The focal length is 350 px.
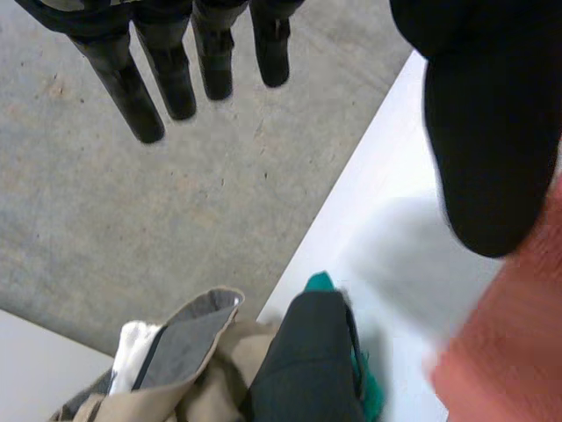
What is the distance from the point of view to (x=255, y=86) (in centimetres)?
50.1

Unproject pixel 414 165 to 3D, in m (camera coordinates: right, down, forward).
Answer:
(0.121, -0.044, 0.315)

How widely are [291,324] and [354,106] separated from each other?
411mm

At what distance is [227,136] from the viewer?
50.7 centimetres

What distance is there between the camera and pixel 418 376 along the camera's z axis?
18.5 centimetres

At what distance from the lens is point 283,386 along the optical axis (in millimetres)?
180

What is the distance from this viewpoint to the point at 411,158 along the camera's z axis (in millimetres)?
326

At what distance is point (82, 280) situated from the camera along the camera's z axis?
514 millimetres

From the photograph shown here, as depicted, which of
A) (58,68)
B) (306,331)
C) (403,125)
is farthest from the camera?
(58,68)

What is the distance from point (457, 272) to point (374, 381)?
0.259ft

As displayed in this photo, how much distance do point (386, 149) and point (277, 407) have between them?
0.314 m

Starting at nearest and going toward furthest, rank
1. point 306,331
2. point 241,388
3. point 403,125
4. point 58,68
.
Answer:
1. point 306,331
2. point 241,388
3. point 403,125
4. point 58,68

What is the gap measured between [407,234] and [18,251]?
1.749 feet

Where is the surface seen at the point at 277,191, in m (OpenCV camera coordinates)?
(-0.007, -0.035, 0.529)

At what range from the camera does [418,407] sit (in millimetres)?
174

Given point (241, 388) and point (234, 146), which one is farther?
point (234, 146)

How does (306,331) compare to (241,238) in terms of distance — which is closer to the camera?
(306,331)

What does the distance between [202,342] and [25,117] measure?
0.435 m

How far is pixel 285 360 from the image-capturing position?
188 mm

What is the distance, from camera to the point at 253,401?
0.673 feet

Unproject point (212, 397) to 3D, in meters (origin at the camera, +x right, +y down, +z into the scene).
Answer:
(-0.041, 0.108, 0.200)

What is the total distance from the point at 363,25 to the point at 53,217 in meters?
0.534
